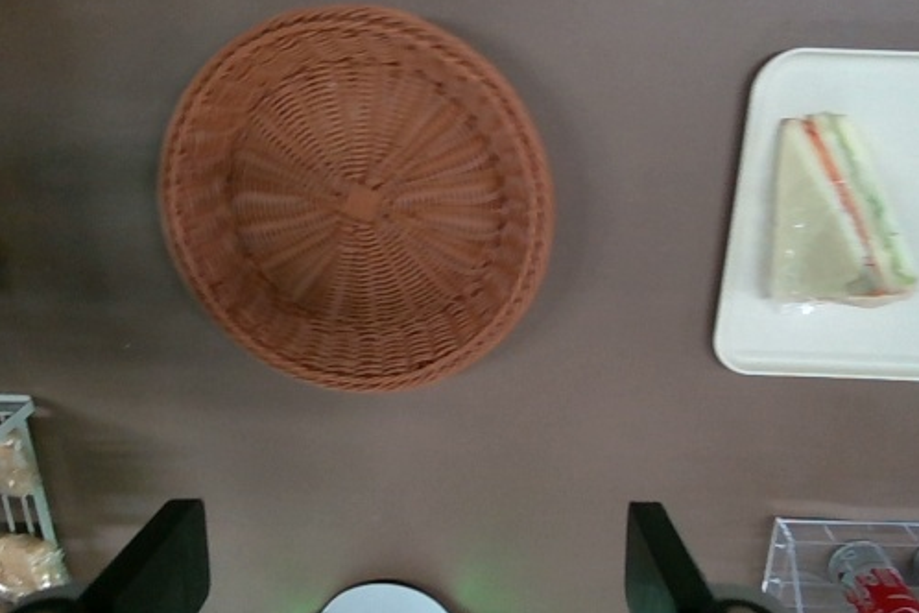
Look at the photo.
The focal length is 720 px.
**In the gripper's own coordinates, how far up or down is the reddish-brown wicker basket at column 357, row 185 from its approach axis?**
Up: 6.1 centimetres.

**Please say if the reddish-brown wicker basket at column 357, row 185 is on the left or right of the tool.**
Left.

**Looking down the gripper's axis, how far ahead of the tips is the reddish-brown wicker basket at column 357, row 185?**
41.5 centimetres.

